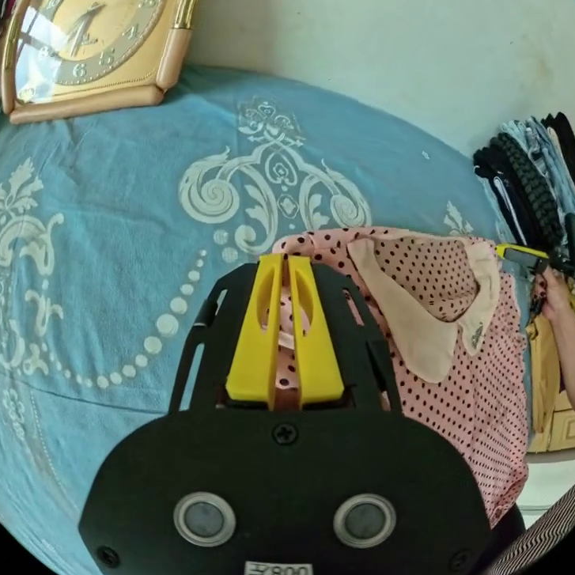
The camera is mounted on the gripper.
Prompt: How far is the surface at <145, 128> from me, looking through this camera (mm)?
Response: Around 243 millimeters.

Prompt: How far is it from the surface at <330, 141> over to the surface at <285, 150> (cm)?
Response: Around 10.3 centimeters.

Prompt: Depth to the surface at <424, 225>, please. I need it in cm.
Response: Around 35.8 centimeters.

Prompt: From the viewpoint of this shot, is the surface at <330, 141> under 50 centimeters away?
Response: Yes.

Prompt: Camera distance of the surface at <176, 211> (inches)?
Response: Around 9.1 inches.

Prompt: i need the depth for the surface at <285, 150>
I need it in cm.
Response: Around 30.5 centimeters.

